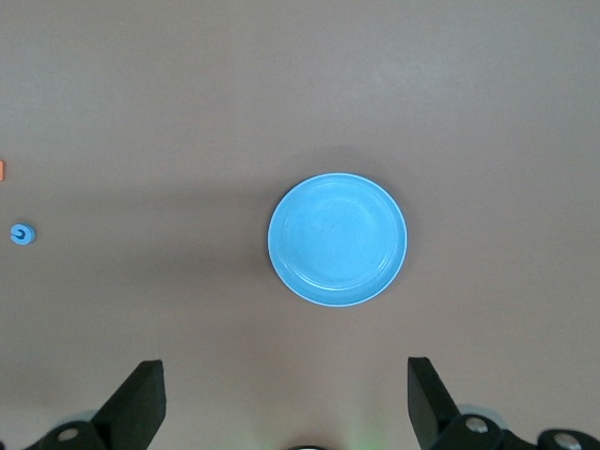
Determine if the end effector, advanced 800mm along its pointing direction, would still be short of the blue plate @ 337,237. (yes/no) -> no
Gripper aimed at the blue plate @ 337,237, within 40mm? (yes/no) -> no
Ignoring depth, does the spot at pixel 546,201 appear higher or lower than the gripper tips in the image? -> higher
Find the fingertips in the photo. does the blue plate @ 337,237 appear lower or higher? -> higher
